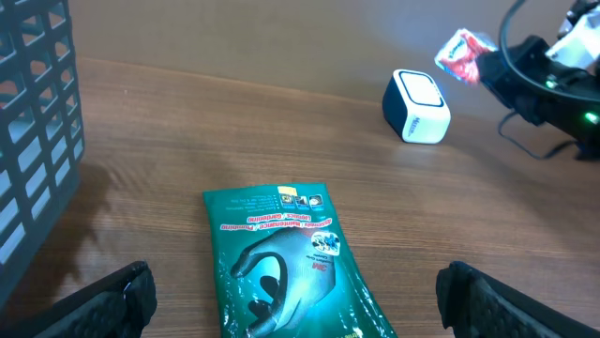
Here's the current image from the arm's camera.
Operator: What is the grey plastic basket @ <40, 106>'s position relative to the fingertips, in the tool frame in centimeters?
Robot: Left by 19.4 cm, then up by 1.6 cm, then forward by 15.1 cm.
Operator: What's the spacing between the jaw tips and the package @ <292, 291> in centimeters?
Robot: 16.5 cm.
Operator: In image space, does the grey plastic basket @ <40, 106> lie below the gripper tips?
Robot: No.
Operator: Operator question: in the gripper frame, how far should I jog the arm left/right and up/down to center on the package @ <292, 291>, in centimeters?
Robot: Left by 0.6 cm, then down by 12.5 cm.
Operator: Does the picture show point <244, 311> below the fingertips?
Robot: Yes.
